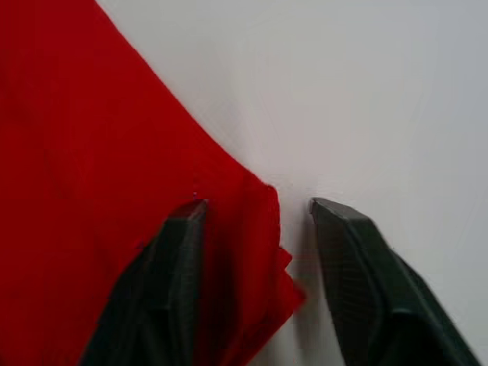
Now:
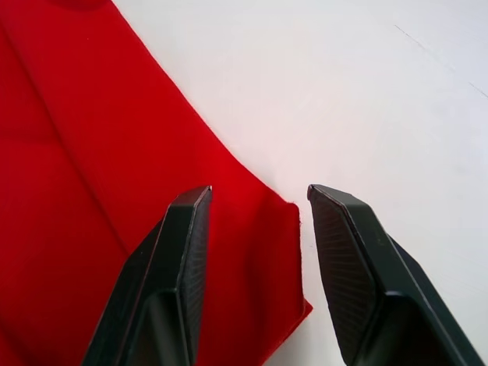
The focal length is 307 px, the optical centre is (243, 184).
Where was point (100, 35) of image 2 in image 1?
out of view
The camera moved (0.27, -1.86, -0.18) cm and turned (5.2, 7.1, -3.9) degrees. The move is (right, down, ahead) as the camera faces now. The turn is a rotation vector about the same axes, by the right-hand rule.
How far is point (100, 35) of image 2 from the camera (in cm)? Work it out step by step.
In image 1: out of view, so can't triangulate
Estimated depth ~ 14.6 cm
